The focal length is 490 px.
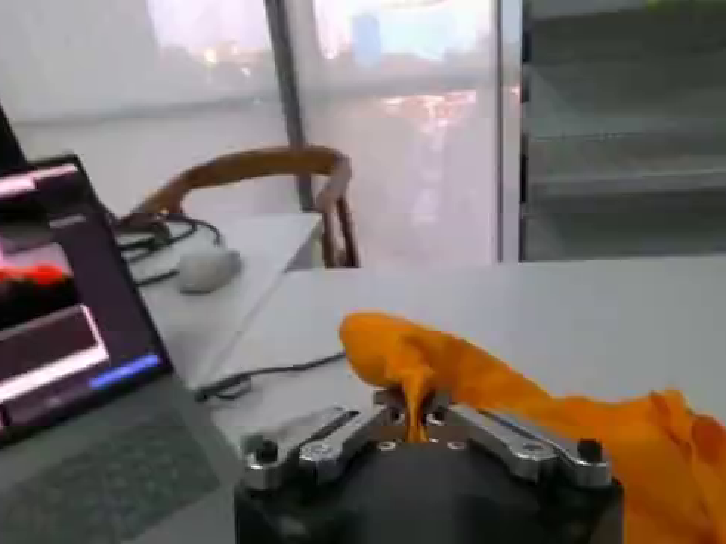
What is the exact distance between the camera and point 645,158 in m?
1.12

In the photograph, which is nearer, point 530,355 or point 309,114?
point 530,355

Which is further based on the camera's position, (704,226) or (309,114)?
(309,114)

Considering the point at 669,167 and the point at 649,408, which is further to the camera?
the point at 669,167

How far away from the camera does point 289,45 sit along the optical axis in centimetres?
161.3

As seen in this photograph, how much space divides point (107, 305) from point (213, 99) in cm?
149.6

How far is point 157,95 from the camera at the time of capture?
1.77 metres

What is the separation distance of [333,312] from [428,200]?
127.1cm

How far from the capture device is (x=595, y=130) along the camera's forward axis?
4.397 feet

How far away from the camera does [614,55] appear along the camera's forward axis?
1.25m

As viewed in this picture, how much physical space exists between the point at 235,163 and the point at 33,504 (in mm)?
1392

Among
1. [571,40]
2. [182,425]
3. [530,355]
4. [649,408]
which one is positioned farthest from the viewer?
[571,40]

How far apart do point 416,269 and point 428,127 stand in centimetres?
114.6

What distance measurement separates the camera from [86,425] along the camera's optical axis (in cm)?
37.7

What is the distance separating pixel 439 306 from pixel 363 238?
135.6cm

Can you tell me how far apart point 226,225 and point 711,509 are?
76.0cm

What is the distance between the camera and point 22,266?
16.47 inches

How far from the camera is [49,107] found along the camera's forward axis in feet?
6.14

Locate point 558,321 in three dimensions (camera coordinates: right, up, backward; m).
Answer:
(0.186, -0.047, -0.457)

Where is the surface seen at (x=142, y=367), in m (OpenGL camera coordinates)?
(-0.187, -0.081, -0.420)

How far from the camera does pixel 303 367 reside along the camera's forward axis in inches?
17.02

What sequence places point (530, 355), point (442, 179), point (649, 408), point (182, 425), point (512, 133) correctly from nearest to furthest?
point (649, 408) < point (182, 425) < point (530, 355) < point (512, 133) < point (442, 179)

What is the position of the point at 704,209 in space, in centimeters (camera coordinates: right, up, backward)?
(96.6, 17.8, -133.2)
